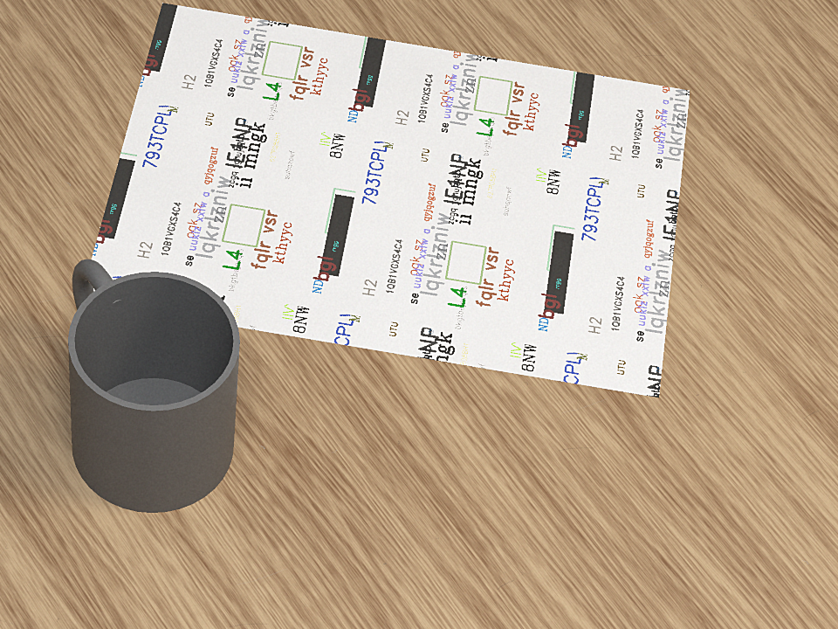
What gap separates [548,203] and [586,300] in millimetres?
65

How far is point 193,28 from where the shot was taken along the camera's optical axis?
139.3 centimetres

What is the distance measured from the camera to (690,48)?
4.653 ft

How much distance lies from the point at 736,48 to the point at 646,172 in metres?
0.11

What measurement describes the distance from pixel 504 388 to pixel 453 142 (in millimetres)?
161

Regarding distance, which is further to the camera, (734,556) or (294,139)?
(294,139)

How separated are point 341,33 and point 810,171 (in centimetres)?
26.9

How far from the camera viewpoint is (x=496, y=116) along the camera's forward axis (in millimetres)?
1375

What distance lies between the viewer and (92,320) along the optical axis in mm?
1181

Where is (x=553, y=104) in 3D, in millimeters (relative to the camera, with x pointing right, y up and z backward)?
(74, 115, -1384)

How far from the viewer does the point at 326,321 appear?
128.3cm

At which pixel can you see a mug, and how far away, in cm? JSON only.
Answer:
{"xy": [151, 364], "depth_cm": 123.9}

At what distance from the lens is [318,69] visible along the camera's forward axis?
4.538ft

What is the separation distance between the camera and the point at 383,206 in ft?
4.37

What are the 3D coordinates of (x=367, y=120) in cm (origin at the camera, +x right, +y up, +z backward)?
(-2.8, 10.5, -136.5)

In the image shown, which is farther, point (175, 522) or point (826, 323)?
point (826, 323)

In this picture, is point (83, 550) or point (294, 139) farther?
point (294, 139)

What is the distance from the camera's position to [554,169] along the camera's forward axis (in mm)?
1357
